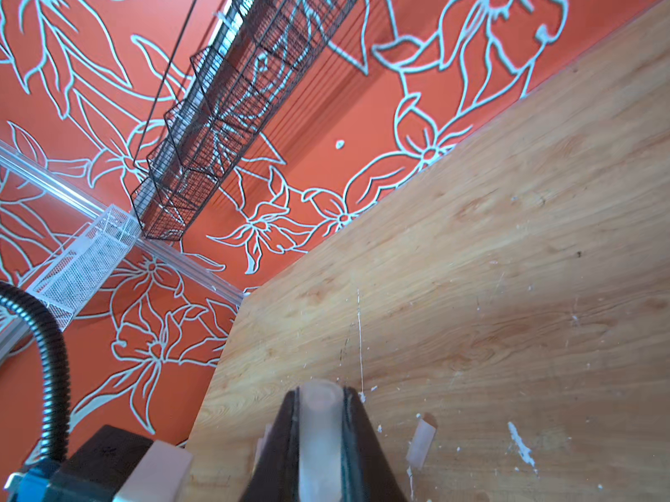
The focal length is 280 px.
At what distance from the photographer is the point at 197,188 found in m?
0.647

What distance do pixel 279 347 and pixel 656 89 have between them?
623 millimetres

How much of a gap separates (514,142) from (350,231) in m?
0.326

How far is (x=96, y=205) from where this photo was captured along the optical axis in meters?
0.746

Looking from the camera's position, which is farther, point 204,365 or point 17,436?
point 204,365

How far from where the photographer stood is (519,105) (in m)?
0.430

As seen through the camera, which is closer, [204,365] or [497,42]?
[497,42]

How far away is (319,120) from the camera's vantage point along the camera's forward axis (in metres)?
0.533

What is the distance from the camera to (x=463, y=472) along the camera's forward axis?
243mm

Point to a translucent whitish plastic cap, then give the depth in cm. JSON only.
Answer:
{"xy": [318, 438], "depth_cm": 7.3}

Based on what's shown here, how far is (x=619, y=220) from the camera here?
0.842ft

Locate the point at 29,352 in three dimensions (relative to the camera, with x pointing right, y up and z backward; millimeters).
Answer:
(-652, -204, -574)

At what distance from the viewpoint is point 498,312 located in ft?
0.957

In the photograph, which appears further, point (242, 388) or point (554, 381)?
point (242, 388)

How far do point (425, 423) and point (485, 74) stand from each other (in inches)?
18.72

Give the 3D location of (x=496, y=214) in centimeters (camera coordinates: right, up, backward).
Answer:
(19.8, 4.3, -35.6)

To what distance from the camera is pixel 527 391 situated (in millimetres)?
240

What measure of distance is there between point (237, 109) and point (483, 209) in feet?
1.481
